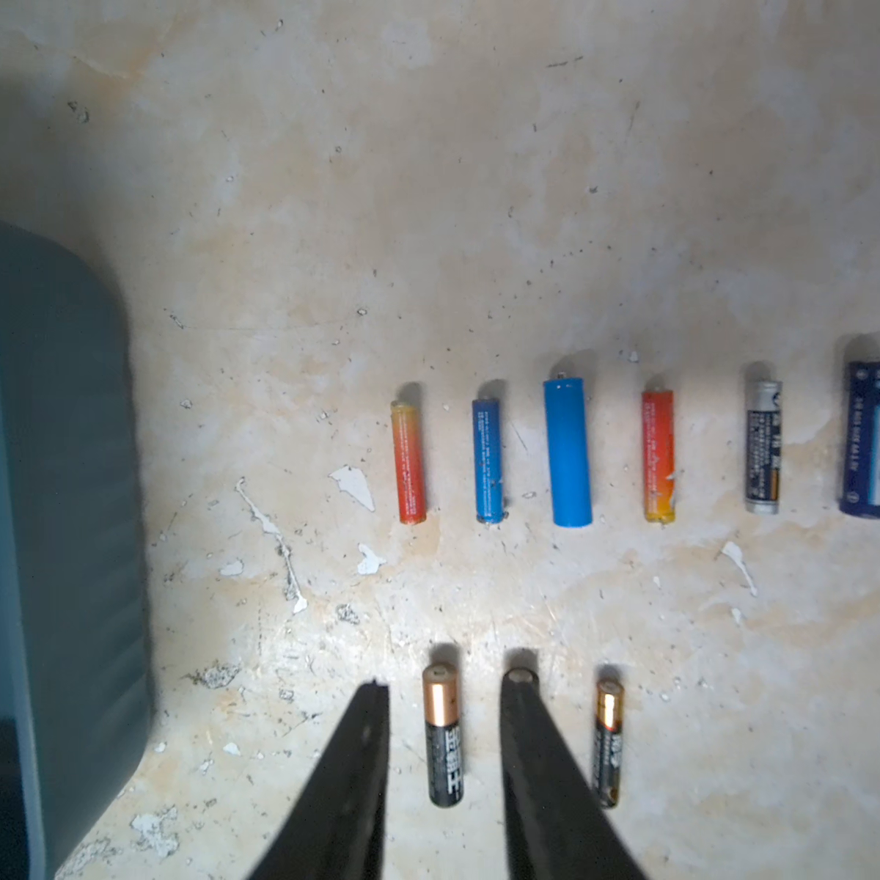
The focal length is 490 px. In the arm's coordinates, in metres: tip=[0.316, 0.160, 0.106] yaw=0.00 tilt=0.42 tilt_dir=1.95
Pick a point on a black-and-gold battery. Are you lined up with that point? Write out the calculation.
Black-and-gold battery: at (439, 676)
Going straight down, the gripper lands at: (464, 552)
Error right in the image: about -0.008 m
Error up in the image: about -0.043 m
Image right, in the arm's axes = (cos(yaw), sin(yaw)) = (cos(0.00), sin(0.00)) = (1.000, 0.000)
Image up, in the arm's axes = (-sin(yaw), cos(yaw)) = (0.000, 1.000)
Move = error right * image right + error up * image up = -0.008 * (1.000, 0.000) + (-0.043) * (0.000, 1.000) = (-0.008, -0.043) m
Goal = tip + move = (0.316, 0.160) + (-0.008, -0.043) = (0.308, 0.117) m
Distance to move = sqrt((-0.008)^2 + (-0.043)^2) = 0.044 m
Lined up (within 0.02 m)? 0.044 >= 0.02, so no
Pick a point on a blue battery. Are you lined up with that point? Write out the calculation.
Blue battery: at (874, 377)
Going straight down, the gripper lands at: (464, 552)
Error right in the image: about 0.129 m
Error up in the image: about 0.064 m
Image right, in the arm's axes = (cos(yaw), sin(yaw)) = (cos(0.00), sin(0.00)) = (1.000, 0.000)
Image up, in the arm's axes = (-sin(yaw), cos(yaw)) = (0.000, 1.000)
Move = error right * image right + error up * image up = 0.129 * (1.000, 0.000) + 0.064 * (0.000, 1.000) = (0.129, 0.064) m
Goal = tip + move = (0.316, 0.160) + (0.129, 0.064) = (0.445, 0.224) m
Distance to move = sqrt(0.129^2 + 0.064^2) = 0.144 m
Lined up (within 0.02 m)? 0.144 >= 0.02, so no
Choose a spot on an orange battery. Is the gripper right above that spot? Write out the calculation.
Orange battery: at (659, 438)
Going straight down, the gripper lands at: (464, 552)
Error right in the image: about 0.067 m
Error up in the image: about 0.044 m
Image right, in the arm's axes = (cos(yaw), sin(yaw)) = (cos(0.00), sin(0.00)) = (1.000, 0.000)
Image up, in the arm's axes = (-sin(yaw), cos(yaw)) = (0.000, 1.000)
Move = error right * image right + error up * image up = 0.067 * (1.000, 0.000) + 0.044 * (0.000, 1.000) = (0.067, 0.044) m
Goal = tip + move = (0.316, 0.160) + (0.067, 0.044) = (0.383, 0.204) m
Distance to move = sqrt(0.067^2 + 0.044^2) = 0.080 m
Lined up (within 0.02 m)? 0.080 >= 0.02, so no
